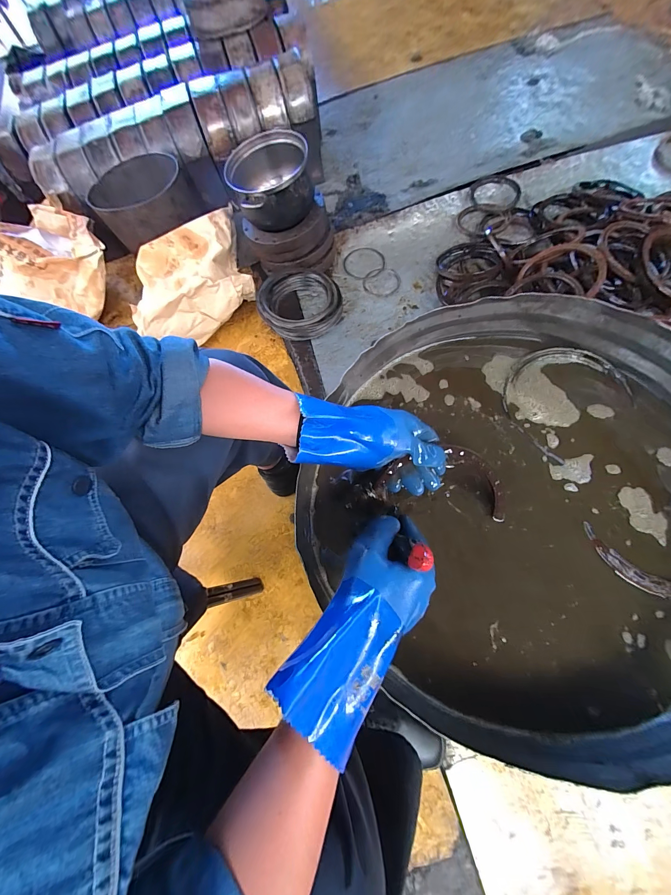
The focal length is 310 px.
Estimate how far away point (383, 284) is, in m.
0.93
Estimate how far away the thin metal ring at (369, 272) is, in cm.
95.8
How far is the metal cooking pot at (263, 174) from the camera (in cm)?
82.3
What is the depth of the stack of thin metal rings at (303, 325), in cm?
86.8
